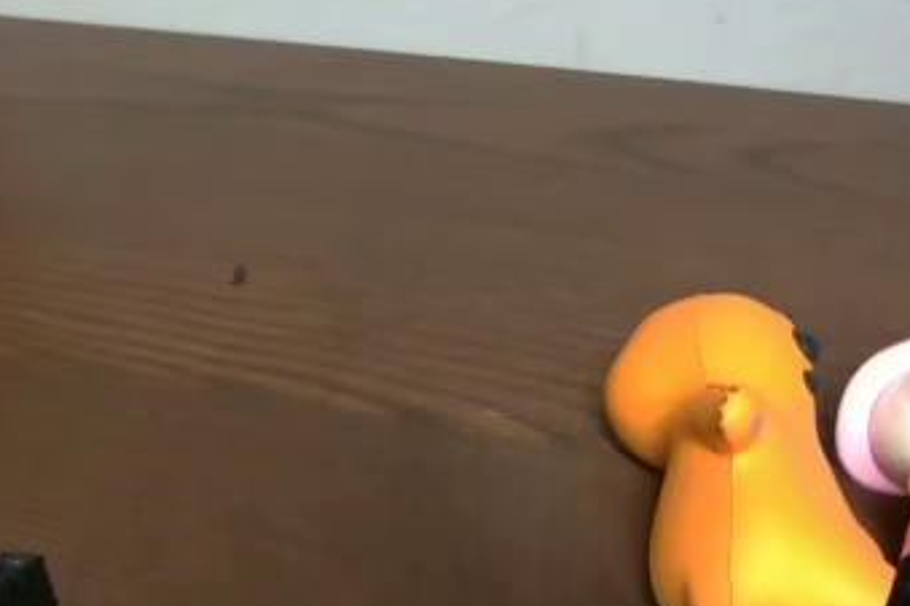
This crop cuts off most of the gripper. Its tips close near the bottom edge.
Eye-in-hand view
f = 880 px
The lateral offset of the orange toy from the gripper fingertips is 83 mm to the right.
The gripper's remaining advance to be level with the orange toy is 99 mm.
